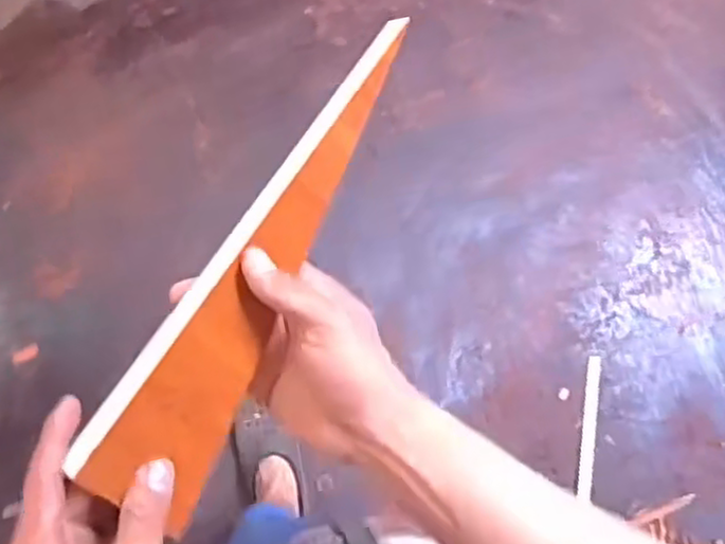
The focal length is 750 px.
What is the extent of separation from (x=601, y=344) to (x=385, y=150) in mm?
550

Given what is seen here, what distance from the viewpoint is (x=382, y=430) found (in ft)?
1.334

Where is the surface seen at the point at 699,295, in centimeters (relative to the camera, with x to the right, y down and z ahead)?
(64.1, 4.5, 147.2)

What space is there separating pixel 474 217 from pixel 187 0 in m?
0.738

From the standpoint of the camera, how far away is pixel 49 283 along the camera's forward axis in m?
1.528

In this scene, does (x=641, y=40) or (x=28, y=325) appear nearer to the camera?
(x=28, y=325)

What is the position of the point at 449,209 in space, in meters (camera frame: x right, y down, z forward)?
(0.169, -0.123, 1.472)

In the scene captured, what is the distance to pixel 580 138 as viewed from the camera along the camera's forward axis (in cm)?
159.4

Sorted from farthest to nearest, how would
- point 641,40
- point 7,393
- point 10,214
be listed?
point 641,40 > point 10,214 > point 7,393

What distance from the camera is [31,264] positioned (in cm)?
151.7

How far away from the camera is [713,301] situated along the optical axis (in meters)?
1.471

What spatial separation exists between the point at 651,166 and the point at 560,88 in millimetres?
250

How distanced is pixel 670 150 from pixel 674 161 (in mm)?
27

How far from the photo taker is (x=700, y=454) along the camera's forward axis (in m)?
1.383

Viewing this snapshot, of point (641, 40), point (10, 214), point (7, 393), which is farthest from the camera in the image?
point (641, 40)

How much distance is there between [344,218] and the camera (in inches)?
57.95

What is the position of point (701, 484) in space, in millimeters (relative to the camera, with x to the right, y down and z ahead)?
(596, 374, 1370)

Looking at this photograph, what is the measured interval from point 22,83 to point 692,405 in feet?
4.820

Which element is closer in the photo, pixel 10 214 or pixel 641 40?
pixel 10 214

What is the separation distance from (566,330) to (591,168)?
359mm

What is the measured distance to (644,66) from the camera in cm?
165.8

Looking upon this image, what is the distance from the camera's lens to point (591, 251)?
1.494m

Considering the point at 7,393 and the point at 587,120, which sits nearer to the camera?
the point at 7,393
